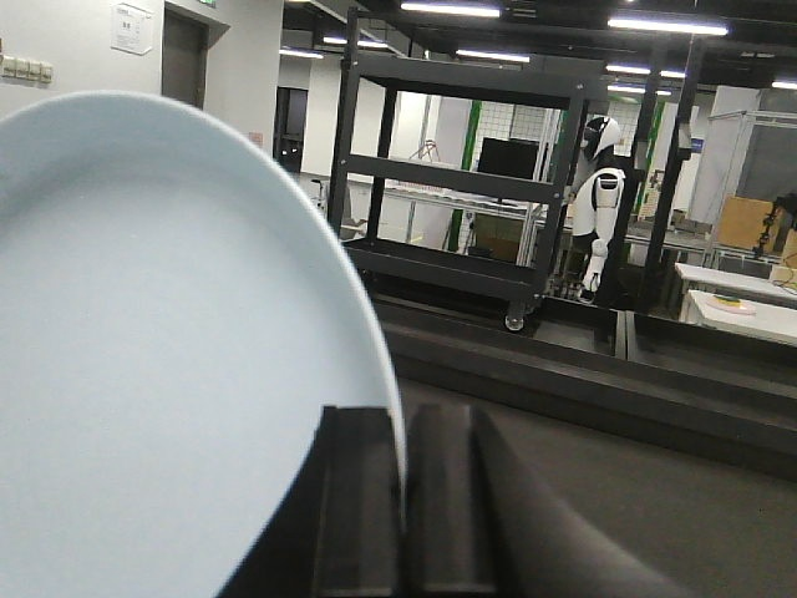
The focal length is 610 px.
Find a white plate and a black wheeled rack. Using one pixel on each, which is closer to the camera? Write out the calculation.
White plate: at (163, 374), depth ≈ 16.3 cm
Black wheeled rack: at (461, 181), depth ≈ 188.2 cm
Depths: 16.3 < 188.2
Closer to the camera: white plate
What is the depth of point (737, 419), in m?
0.93
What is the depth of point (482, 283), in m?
1.80
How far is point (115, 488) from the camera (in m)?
0.16
